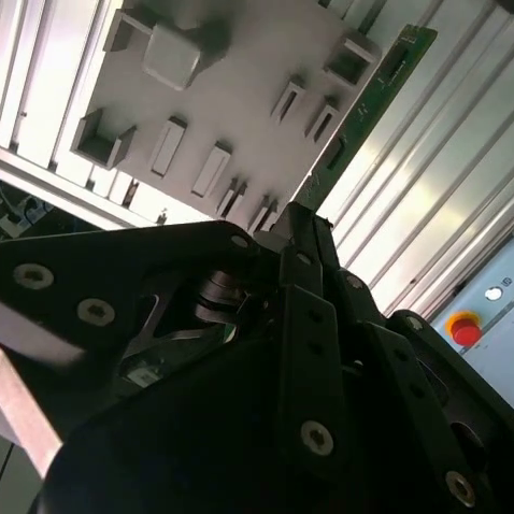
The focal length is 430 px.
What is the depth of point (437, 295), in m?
0.49
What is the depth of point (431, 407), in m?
0.08
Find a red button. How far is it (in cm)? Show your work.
Location: (467, 333)
Endpoints: (458, 321), (473, 344)
Apparent size = √((473 − 458)² + (344 − 321)²) = 27 px
Real size ≈ 3.0 cm
Distance = focal length × real size / apparent size = 430 × 3.0 / 27 = 47.8 cm
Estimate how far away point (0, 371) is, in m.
0.07
